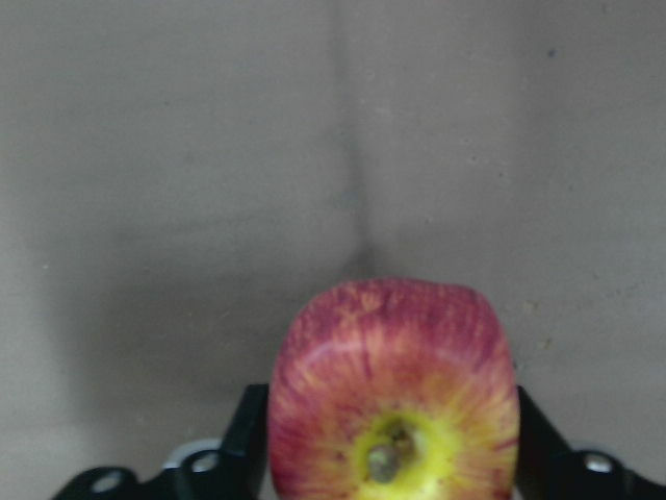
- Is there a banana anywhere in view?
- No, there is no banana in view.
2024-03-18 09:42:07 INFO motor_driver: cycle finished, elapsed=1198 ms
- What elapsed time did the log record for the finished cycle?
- The log recorded an elapsed time of 1198 ms.
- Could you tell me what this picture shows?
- It shows a red and yellow apple between two black gripper fingers, above a plain grey surface.
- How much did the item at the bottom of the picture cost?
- Can't tell from the photo.
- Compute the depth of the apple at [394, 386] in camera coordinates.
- I'd say 11.1 cm.
